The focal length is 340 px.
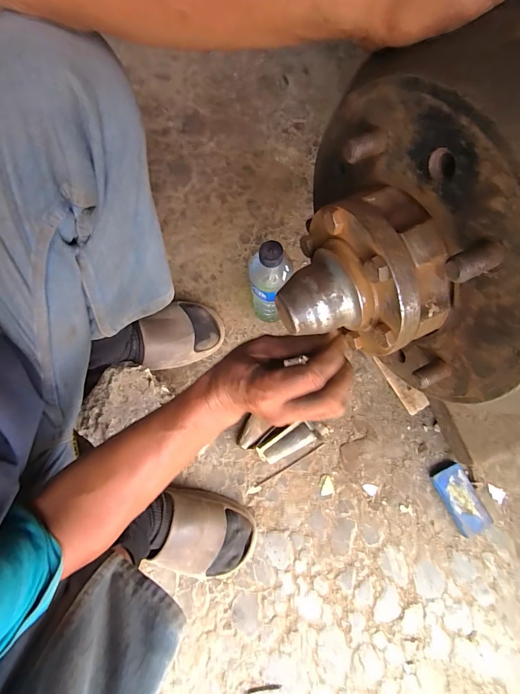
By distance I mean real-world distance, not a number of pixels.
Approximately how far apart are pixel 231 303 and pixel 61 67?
1.509 feet

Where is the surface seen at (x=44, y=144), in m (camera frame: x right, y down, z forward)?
(-0.152, -0.142, 0.239)

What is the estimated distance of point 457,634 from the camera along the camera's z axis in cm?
53.7

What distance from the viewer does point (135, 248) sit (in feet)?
1.318

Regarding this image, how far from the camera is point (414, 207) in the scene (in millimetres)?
206

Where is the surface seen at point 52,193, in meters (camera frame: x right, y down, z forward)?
(-0.160, -0.118, 0.261)

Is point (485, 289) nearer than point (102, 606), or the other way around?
point (485, 289)

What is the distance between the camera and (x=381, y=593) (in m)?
0.550

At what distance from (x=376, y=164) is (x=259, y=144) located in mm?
630

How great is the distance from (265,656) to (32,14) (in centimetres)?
78.0

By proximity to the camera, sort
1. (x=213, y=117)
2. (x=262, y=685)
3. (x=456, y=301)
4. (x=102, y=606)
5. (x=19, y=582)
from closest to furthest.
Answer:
(x=456, y=301), (x=19, y=582), (x=102, y=606), (x=262, y=685), (x=213, y=117)

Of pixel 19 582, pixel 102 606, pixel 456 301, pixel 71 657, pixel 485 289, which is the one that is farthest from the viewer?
pixel 102 606

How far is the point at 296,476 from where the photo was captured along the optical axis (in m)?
0.605

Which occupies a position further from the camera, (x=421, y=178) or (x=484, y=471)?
(x=484, y=471)

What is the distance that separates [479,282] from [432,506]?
534 mm

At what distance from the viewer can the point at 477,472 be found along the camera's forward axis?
59.3 centimetres

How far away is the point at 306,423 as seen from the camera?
1.978 ft

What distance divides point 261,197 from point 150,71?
0.409m

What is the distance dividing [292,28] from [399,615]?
0.731 m

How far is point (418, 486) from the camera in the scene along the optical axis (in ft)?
1.956

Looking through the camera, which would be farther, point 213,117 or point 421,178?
point 213,117

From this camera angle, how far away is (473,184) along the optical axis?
16.4 centimetres

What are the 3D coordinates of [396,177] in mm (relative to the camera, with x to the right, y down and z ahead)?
(83, -104, 207)
